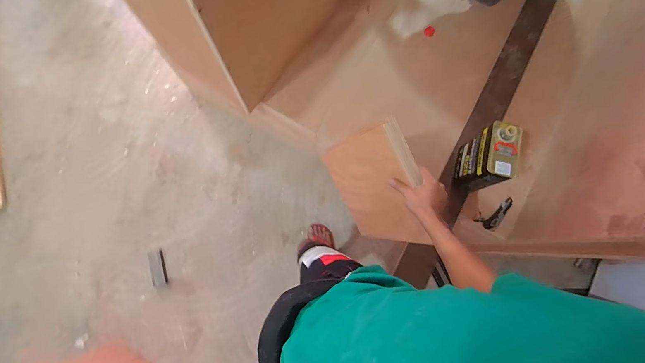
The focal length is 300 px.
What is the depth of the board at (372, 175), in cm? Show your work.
Edge pixels: (370, 127), (426, 244)
Real span ≈ 35.8 cm
Span in the image = √((426 − 370)² + (244 − 127)²) = 130 px
Distance from the camera = focal length × real span / span in the image = 300 × 35.8 / 130 = 82.6 cm
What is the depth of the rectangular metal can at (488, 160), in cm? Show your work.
Edge pixels: (492, 122), (492, 184)
Real span ≈ 20.4 cm
Span in the image = 184 − 122 = 62 px
Distance from the camera = focal length × real span / span in the image = 300 × 20.4 / 62 = 98.7 cm
